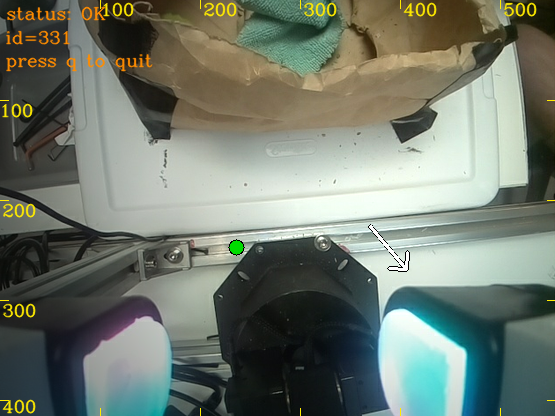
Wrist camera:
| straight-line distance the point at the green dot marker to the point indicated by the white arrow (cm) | 16.5 |
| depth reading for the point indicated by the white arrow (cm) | 28.1 |
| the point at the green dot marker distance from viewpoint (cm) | 27.5 |
